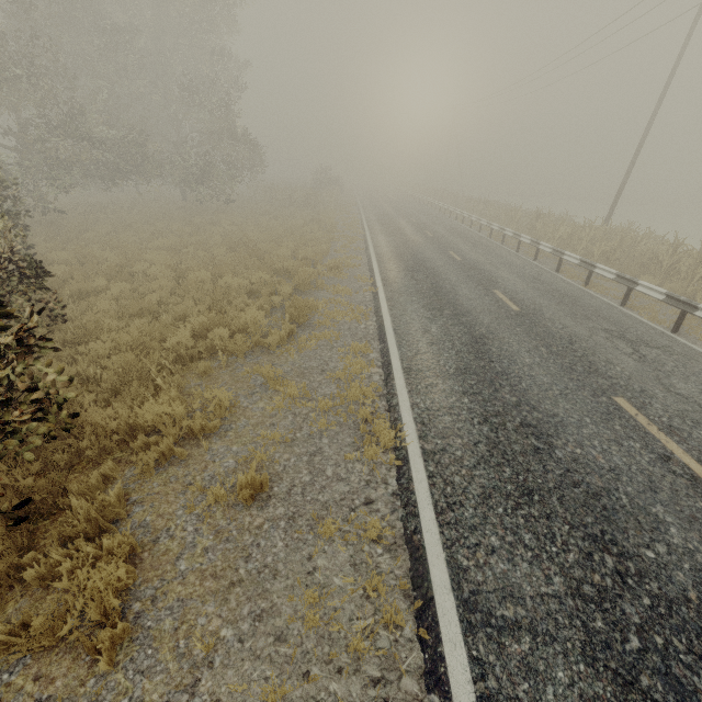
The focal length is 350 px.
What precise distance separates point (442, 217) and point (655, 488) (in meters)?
28.0

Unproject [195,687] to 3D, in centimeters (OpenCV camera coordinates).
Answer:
(-117, 253, 264)

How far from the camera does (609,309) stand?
33.8ft

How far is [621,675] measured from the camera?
265cm

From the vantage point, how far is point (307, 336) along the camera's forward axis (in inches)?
320

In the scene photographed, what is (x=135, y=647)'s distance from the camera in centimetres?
284

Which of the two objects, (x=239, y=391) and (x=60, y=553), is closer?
(x=60, y=553)

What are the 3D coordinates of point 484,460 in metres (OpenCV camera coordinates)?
(1.74, 1.43, 4.59)

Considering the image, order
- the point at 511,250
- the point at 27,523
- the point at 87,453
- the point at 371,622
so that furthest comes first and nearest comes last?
the point at 511,250 → the point at 87,453 → the point at 27,523 → the point at 371,622

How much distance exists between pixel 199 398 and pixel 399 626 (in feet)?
13.4

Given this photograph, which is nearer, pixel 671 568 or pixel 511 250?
pixel 671 568

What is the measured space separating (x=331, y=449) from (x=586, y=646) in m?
3.18

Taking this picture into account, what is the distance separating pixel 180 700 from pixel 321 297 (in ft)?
29.6

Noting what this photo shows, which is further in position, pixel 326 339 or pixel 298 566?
pixel 326 339

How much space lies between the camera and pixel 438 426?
5207 mm

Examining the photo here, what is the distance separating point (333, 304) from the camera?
10.1 m

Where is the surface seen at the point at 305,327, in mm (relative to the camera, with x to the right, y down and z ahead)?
(-1112, -576, 8578)

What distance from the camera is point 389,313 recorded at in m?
9.25

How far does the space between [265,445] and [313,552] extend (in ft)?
5.61

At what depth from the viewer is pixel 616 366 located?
696 cm

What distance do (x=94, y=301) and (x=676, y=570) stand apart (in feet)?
36.9

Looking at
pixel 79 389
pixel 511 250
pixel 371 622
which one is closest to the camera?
pixel 371 622
